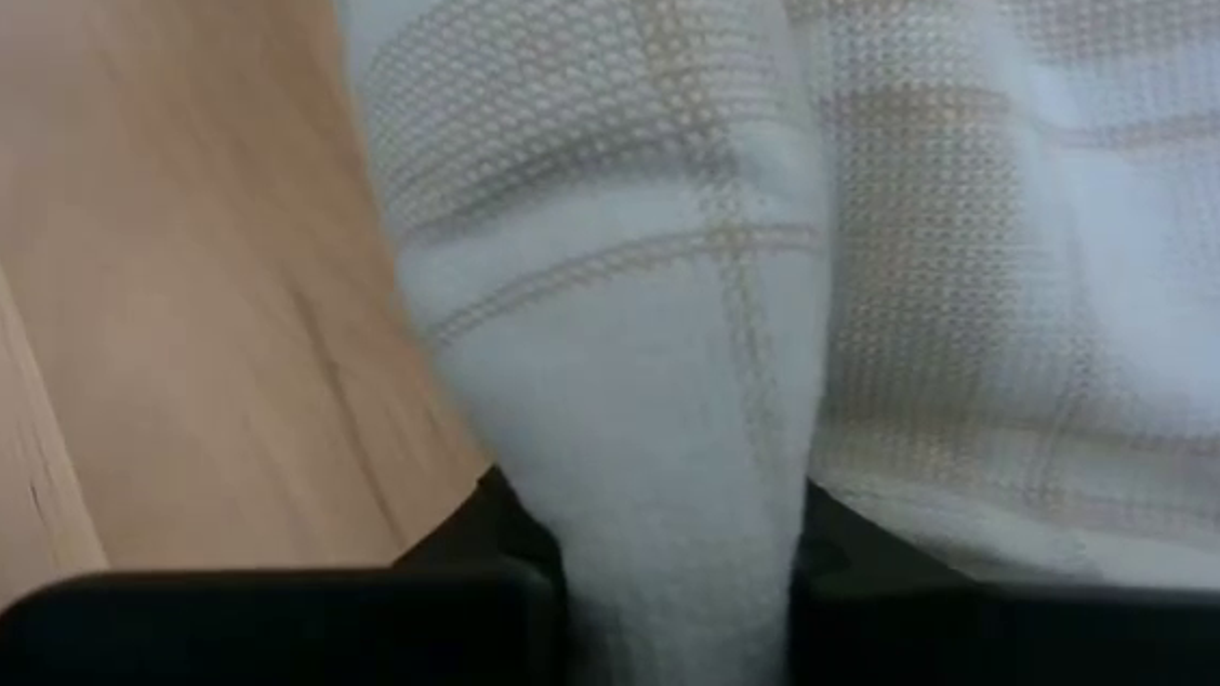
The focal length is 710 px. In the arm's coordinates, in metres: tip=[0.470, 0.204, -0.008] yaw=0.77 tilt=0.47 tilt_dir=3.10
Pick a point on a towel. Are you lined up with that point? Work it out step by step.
Towel: at (675, 453)
Where the gripper would land: (635, 423)
Gap right in the picture: about 0.013 m
Gap up in the picture: about 0.005 m, after correcting for the viewing angle (in raw pixels, the point is below the landing spot)
Picture right, in the arm's axes = (cos(yaw), sin(yaw)) = (cos(0.77), sin(0.77)) = (0.718, 0.696)
Picture up, in the arm's axes = (-sin(yaw), cos(yaw)) = (-0.696, 0.718)
Move = gap right * picture right + gap up * picture up = 0.013 * (0.718, 0.696) + 0.005 * (-0.696, 0.718) = (0.006, 0.013) m
Target = tip + move = (0.470, 0.204) + (0.006, 0.013) = (0.476, 0.217) m
Length of the move = sqrt(0.006^2 + 0.013^2) = 0.014 m
Lined up (within 0.02 m)? 0.014 < 0.02, so yes
